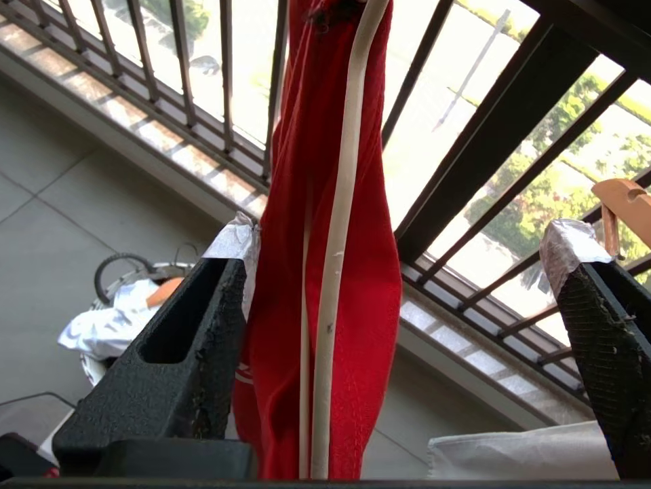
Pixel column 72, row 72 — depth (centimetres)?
It's roughly 127.4 cm from the lens.

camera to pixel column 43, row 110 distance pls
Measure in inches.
59.4 in or so.

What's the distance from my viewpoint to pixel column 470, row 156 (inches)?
The depth is 29.8 in.

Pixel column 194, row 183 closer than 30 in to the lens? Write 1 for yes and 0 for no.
0

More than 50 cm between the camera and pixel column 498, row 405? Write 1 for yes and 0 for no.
1

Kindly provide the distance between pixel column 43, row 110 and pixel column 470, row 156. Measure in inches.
Around 56.0 in.

